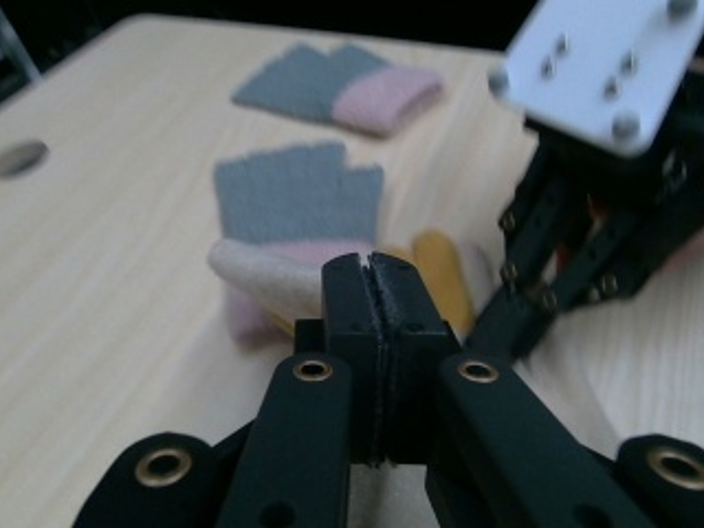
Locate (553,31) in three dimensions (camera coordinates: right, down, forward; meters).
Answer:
(0.063, -0.073, 0.153)

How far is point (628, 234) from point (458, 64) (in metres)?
0.273

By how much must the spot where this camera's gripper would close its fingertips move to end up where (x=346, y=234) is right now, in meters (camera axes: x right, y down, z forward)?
(-0.006, -0.025, 0.164)

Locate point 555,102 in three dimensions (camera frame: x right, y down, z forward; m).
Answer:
(0.062, -0.049, 0.149)

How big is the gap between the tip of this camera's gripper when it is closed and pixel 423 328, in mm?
33

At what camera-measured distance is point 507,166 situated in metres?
0.326

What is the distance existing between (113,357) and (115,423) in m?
0.039

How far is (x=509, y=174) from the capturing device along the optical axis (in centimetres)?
32.1

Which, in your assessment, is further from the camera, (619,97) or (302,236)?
(302,236)

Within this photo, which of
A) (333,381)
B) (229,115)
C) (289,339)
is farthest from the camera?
(229,115)

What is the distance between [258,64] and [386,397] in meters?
0.417

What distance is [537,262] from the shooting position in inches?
8.27

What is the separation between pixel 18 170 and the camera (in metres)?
0.358

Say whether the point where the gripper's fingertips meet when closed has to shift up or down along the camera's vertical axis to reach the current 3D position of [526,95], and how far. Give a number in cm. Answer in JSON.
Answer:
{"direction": "up", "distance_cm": 6.1}

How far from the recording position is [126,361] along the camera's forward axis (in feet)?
0.809

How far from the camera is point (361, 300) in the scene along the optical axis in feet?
0.300

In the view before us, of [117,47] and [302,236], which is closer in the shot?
[302,236]

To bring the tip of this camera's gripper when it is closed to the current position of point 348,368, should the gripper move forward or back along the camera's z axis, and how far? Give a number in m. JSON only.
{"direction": "back", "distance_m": 0.040}

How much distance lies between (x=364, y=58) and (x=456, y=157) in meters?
0.147

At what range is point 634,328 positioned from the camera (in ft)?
0.800

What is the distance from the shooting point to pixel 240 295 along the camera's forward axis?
0.270m

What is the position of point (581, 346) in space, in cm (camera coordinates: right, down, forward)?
(11.1, 4.0, 23.9)

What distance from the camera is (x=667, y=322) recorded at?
24.5 centimetres

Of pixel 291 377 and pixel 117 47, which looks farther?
pixel 117 47

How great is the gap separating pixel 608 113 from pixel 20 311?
0.309 metres

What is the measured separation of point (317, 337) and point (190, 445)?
0.038 m

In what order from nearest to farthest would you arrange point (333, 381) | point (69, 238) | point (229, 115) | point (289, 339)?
point (333, 381) → point (289, 339) → point (69, 238) → point (229, 115)
